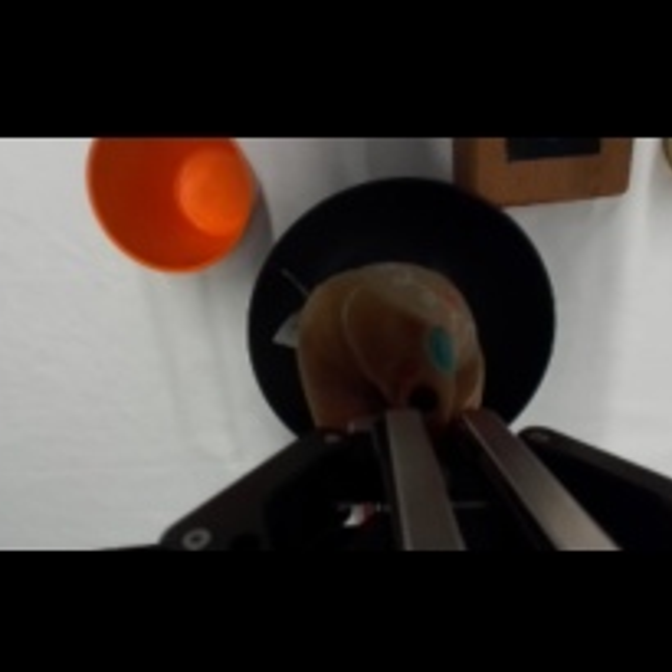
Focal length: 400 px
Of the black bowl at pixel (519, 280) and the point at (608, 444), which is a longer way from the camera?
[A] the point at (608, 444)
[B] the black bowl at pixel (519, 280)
[A]
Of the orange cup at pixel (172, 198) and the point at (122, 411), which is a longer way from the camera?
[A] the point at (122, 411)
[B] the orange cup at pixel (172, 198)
[A]
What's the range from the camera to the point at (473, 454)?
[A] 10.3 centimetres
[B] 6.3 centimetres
[A]
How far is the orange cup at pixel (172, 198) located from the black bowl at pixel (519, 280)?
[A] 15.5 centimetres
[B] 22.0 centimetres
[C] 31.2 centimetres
[B]
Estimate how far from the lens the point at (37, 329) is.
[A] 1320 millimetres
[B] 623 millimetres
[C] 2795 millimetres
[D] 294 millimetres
[D]
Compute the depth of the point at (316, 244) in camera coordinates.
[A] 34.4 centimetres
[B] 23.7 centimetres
[B]
